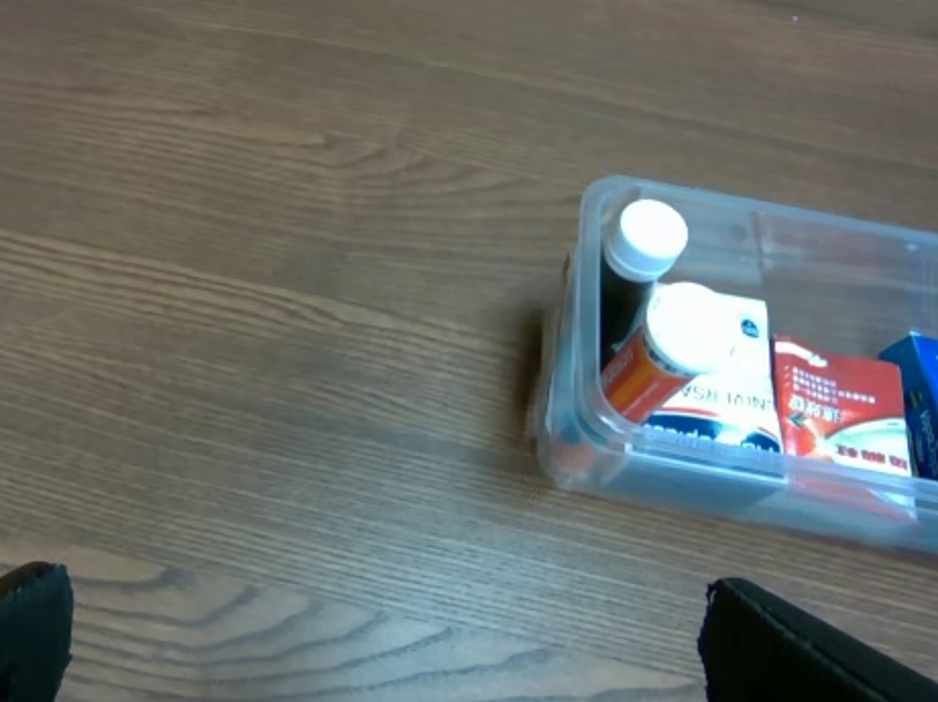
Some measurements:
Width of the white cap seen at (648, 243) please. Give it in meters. 0.027 m.
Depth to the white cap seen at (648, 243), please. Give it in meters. 0.273 m.
